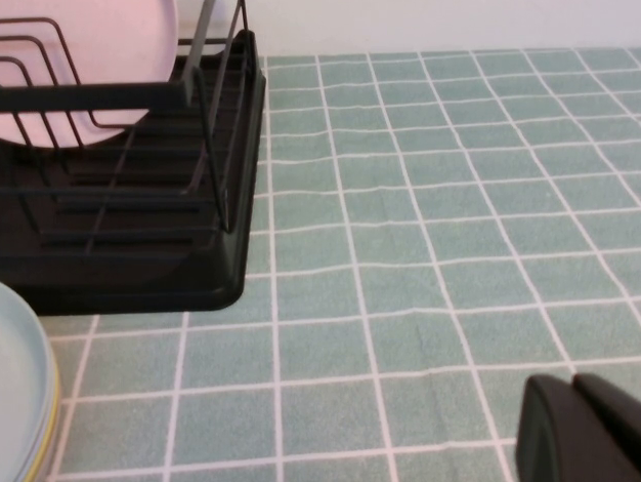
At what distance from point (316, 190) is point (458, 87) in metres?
0.20

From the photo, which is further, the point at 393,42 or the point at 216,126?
the point at 393,42

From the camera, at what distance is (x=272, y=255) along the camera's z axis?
39.7cm

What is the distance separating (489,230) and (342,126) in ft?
0.53

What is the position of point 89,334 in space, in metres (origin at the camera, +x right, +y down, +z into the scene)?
(-0.130, 0.053, 0.349)

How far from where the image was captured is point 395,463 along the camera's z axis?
0.965 feet

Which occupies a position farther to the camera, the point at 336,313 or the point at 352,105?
the point at 352,105

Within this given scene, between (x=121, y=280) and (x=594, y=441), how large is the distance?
30.6 centimetres

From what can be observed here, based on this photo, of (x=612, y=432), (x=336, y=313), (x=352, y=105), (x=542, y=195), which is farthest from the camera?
(x=352, y=105)

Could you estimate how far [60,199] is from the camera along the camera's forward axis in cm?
40.8

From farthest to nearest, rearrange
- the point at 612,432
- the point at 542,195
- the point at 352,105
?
the point at 352,105 → the point at 542,195 → the point at 612,432

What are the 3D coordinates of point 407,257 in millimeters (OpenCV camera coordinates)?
(55, 11, 396)

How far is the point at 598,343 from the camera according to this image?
0.35 metres

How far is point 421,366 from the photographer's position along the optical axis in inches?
13.17

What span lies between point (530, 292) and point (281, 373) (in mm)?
159

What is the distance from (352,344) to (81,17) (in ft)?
0.96

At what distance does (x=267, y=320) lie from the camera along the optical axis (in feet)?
1.17

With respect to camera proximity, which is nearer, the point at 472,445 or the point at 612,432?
the point at 612,432

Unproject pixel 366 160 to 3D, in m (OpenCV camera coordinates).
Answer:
(0.035, -0.062, 0.477)

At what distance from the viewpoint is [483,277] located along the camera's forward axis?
383mm

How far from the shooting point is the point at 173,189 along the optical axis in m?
0.43

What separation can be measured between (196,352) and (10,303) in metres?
0.10

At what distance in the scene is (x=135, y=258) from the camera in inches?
13.89
